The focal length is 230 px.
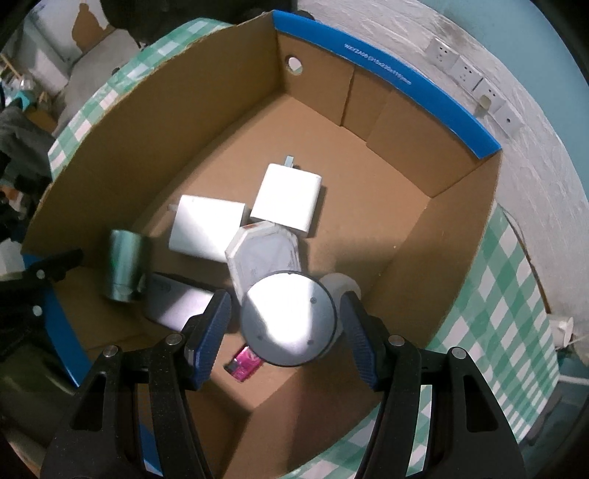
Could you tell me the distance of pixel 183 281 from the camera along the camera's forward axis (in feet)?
0.565

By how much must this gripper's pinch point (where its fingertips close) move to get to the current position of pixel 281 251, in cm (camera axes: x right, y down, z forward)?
(-0.6, -3.1, 3.2)

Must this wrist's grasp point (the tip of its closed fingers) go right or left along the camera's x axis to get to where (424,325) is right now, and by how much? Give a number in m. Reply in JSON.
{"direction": "right", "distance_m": 0.062}

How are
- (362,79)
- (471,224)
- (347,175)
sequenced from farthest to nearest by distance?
(347,175), (362,79), (471,224)

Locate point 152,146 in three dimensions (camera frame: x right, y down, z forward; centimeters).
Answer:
(-11.6, -8.4, 15.6)

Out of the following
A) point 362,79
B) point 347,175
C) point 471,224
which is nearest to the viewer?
point 471,224

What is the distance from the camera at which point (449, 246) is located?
11.0cm

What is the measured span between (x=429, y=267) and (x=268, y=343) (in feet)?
0.345

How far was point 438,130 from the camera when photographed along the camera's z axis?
0.126 meters

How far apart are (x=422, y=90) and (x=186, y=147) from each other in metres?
0.208

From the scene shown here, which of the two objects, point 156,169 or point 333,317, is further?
point 156,169

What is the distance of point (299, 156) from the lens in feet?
0.678

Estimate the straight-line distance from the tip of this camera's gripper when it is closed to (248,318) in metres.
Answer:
0.026

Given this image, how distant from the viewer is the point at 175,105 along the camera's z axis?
0.142 meters

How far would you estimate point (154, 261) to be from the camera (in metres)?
0.194

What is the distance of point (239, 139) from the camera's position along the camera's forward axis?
0.210m

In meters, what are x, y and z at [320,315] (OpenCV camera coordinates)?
(0.016, 0.037, 0.112)

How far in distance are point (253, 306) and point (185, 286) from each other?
0.242ft

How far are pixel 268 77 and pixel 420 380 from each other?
26.4cm

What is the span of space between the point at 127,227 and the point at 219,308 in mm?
171

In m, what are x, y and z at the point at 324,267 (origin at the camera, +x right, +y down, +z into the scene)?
(0.031, 0.020, 0.189)

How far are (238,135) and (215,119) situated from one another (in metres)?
0.030

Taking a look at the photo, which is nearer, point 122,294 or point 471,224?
point 471,224

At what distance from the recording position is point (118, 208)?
16.7 centimetres

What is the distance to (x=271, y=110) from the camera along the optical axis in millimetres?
215

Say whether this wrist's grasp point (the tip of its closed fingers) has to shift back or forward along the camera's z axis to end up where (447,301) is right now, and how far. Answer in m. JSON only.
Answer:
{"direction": "back", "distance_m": 0.047}

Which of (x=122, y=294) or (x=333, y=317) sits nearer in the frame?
(x=333, y=317)
